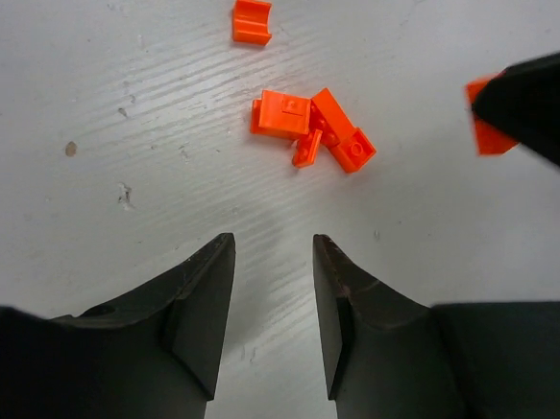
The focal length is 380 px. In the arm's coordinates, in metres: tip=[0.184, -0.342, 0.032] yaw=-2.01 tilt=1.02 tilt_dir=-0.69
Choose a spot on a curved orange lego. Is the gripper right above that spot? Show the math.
Curved orange lego: pixel (493, 142)
Going straight down, the gripper lands at: (261, 240)
Offset right in the image ≈ 0.050 m
Offset up in the image ≈ 0.031 m
Image right, in the arm's axes = (cos(yaw), sin(yaw)) = (cos(-2.01), sin(-2.01)) = (-0.425, -0.905)
Image up, in the arm's axes = (-sin(yaw), cos(yaw)) = (0.905, -0.425)
Move = offset right × image right + offset up × image up = 0.050 × (-0.425, -0.905) + 0.031 × (0.905, -0.425) = (0.007, -0.058) m
New position = tip + move = (0.184, -0.342) + (0.007, -0.058) = (0.191, -0.400) m
Distance to move = √(0.007² + (-0.058)²) = 0.058 m
Lined up (within 0.02 m)? 0.058 ≥ 0.02, so no
